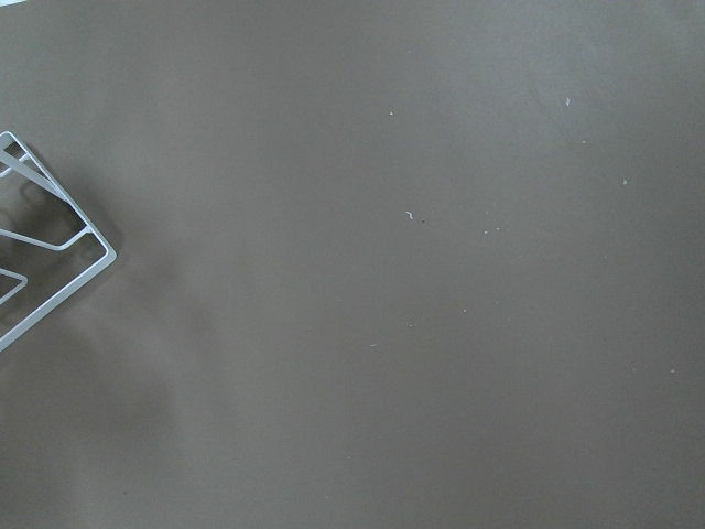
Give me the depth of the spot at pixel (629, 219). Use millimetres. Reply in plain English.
In this image, the depth of the spot at pixel (629, 219) is roughly 407 millimetres.

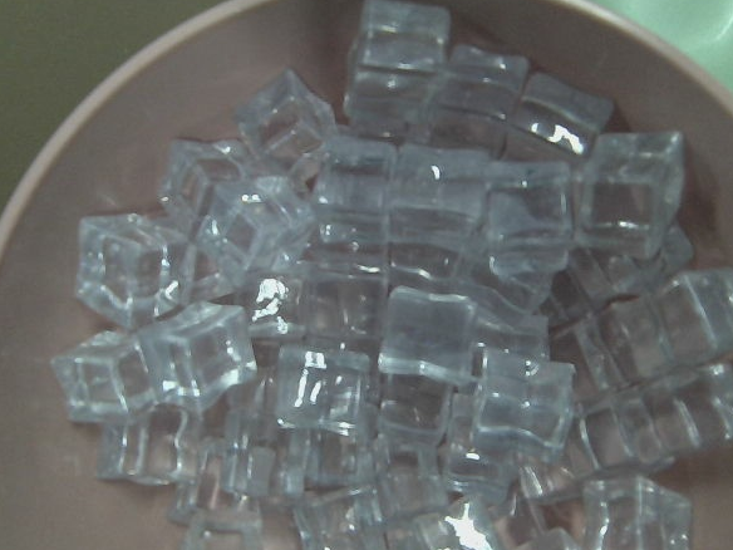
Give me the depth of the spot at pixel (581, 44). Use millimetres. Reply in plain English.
In this image, the depth of the spot at pixel (581, 44) is roughly 131 millimetres.

